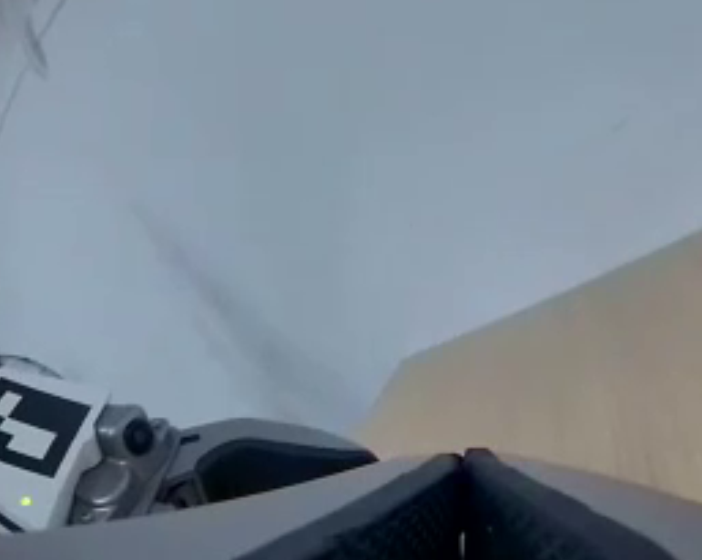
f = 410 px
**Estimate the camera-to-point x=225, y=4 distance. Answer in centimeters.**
89.4 centimetres

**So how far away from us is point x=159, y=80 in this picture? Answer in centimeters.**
105.6 centimetres

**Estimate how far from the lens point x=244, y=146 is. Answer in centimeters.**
99.3 centimetres

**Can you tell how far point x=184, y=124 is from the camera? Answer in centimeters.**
106.0 centimetres

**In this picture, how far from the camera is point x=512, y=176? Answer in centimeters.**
73.5 centimetres

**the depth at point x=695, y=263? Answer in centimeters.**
51.5 centimetres

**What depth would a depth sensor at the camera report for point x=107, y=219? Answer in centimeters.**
134.3 centimetres

